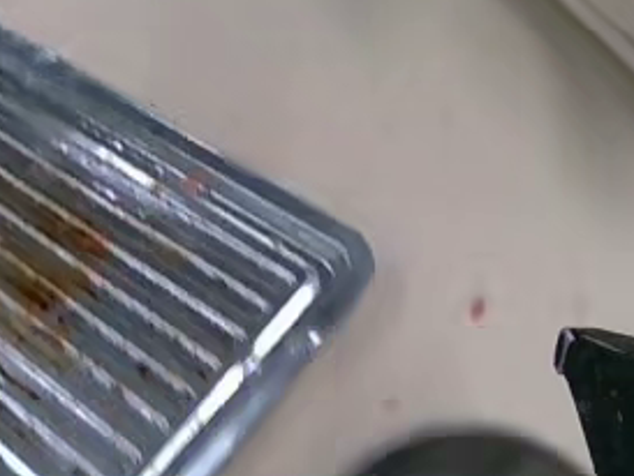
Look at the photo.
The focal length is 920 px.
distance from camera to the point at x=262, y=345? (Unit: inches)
10.4 inches
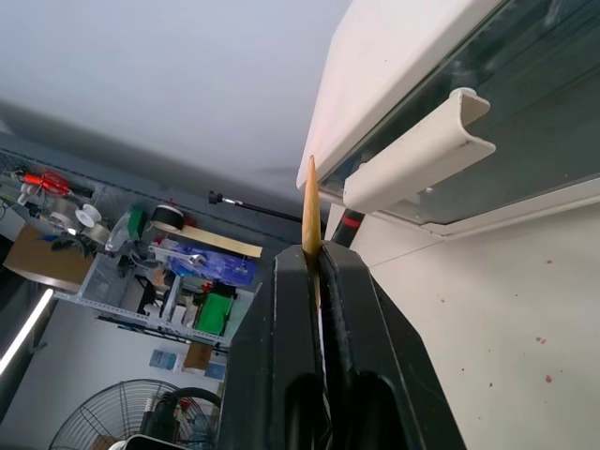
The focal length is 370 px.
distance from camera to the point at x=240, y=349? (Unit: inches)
2.4 inches
